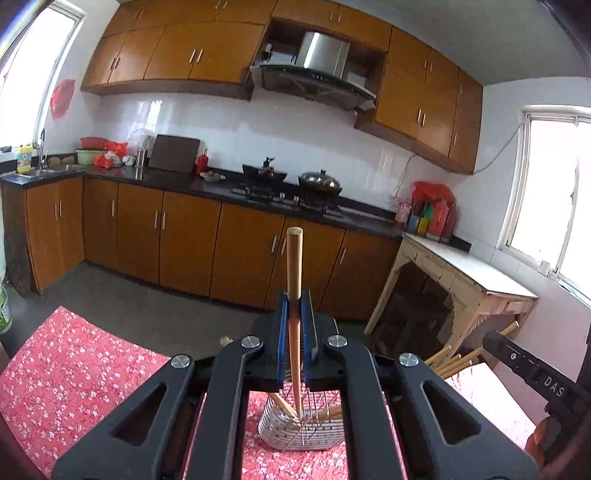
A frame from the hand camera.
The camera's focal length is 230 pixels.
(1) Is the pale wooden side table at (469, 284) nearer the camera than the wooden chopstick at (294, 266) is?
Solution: no
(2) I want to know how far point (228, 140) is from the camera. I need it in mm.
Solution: roughly 1625 mm
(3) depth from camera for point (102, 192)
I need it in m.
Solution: roughly 1.096 m
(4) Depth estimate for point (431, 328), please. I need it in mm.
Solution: roughly 1161 mm
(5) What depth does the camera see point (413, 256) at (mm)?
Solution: roughly 1212 mm
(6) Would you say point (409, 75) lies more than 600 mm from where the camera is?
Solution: yes
